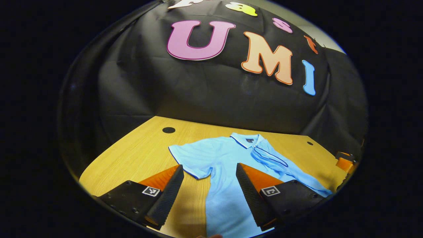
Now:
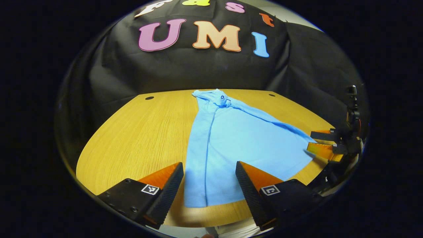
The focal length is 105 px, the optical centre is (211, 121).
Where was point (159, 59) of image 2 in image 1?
[191, 74]
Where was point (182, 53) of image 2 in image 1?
[223, 72]
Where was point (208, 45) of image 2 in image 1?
[260, 69]
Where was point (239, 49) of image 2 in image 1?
[291, 82]
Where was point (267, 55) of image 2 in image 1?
[314, 92]
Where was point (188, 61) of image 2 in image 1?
[230, 86]
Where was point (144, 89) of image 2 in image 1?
[162, 110]
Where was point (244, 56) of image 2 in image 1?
[294, 92]
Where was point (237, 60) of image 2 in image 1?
[286, 96]
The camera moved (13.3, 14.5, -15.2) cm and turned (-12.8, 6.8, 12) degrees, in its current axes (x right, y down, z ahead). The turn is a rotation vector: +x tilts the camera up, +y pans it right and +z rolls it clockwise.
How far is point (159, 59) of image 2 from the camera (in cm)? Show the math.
Match in image 1: (191, 74)
Lens distortion: too large to triangulate
Depth ≈ 50.0 cm
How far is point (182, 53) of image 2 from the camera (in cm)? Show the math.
Match in image 1: (223, 72)
Lens distortion: too large to triangulate
Depth ≈ 51.5 cm
